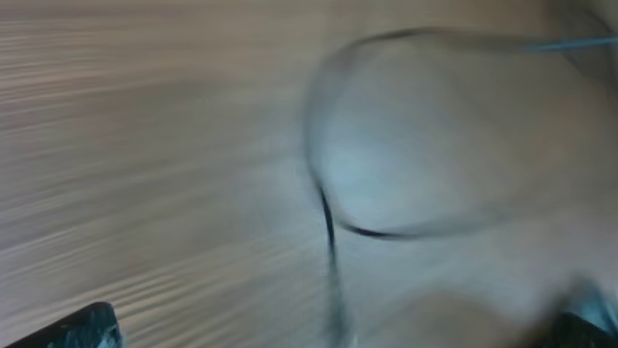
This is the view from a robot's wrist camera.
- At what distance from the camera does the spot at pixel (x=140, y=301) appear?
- 28.8 cm
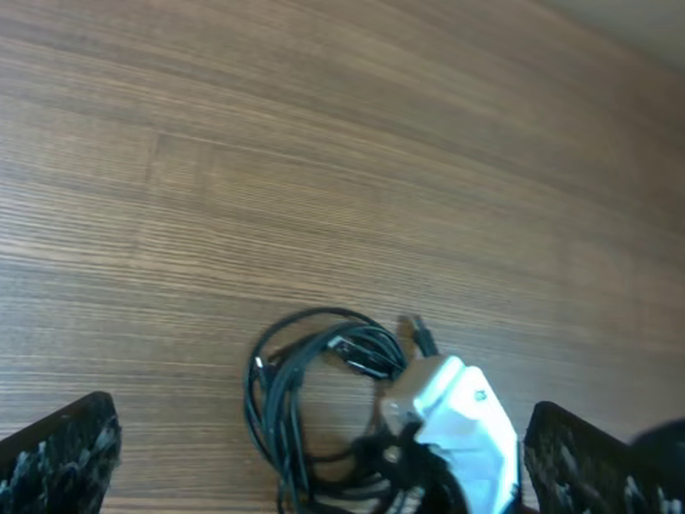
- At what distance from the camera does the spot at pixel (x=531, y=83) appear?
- 49.7 cm
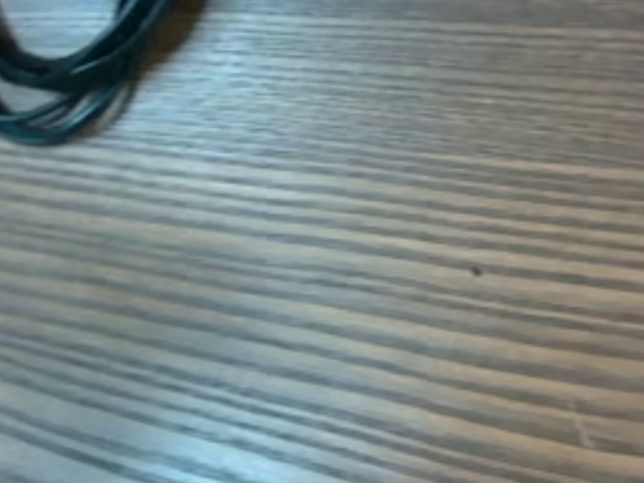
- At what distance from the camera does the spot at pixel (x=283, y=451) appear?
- 26.5 cm
